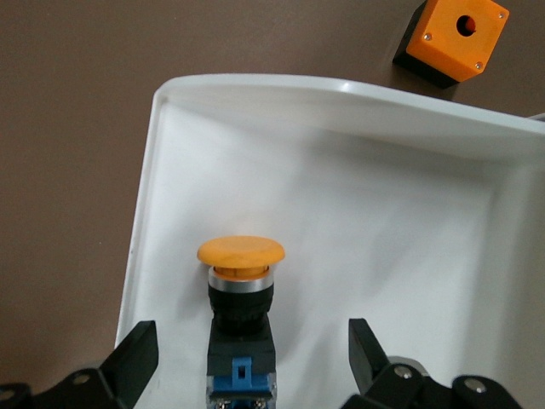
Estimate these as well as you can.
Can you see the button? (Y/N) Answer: Y.
